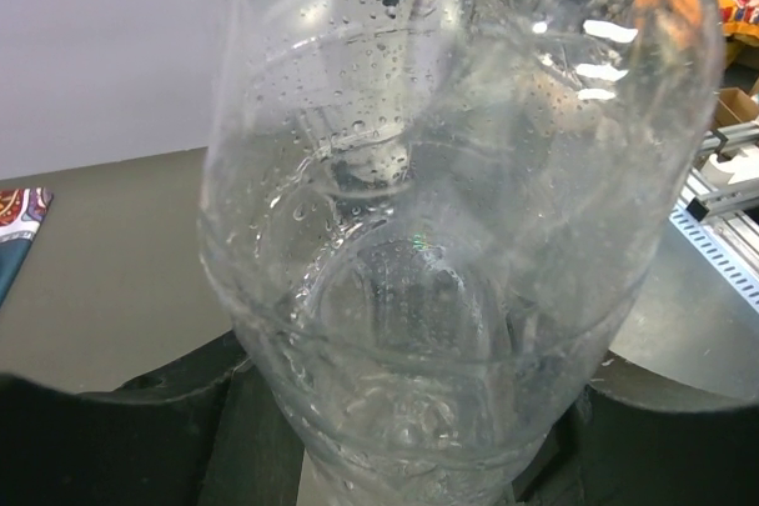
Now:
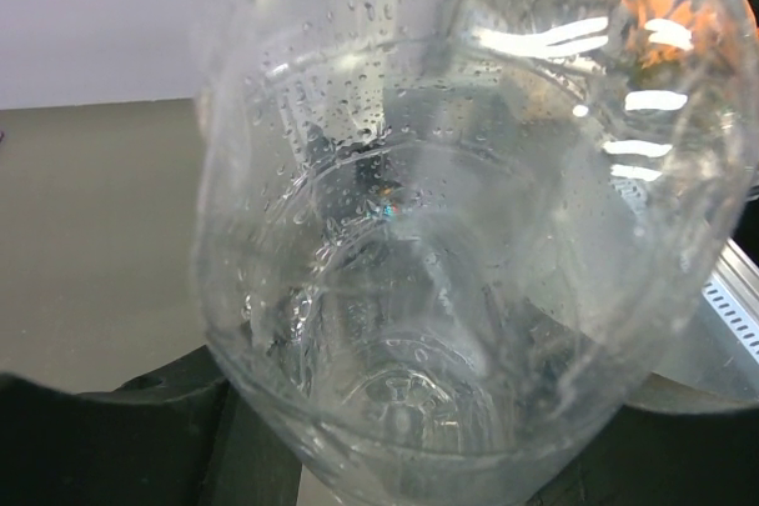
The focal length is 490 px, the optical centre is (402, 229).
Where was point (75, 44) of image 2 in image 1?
[113, 105]
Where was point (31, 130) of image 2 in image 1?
[78, 189]
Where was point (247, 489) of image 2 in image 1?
on the gripper
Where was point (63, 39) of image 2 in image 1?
[102, 102]
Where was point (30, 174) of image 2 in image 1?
[79, 232]
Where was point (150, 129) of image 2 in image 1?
[186, 178]
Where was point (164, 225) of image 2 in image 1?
[204, 272]
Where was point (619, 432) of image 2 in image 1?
on the gripper
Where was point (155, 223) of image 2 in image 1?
[196, 271]
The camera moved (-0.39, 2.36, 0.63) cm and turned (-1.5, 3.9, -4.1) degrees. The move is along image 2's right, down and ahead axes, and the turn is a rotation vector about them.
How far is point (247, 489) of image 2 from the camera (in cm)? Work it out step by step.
In image 1: it moves with the camera, so can't triangulate
Estimated depth ≈ 8.1 cm
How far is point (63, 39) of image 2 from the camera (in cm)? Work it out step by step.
In image 1: (102, 102)
Lens distortion: small
Without the rotation = (102, 102) rotated by (1.5, -3.9, 4.1) degrees = (63, 59)
Shift in y = 59 - 39 = 20 px
Pixels from centre = 59 - 229 = -170 px
Depth = (focal length · move down - pixels from centre · move ahead) / shift = (490 · 2.36 - (-170) · 0.63) / 20 = (1156.4 - (-107.1)) / 20 = 1263.5 / 20 = 63.2 cm
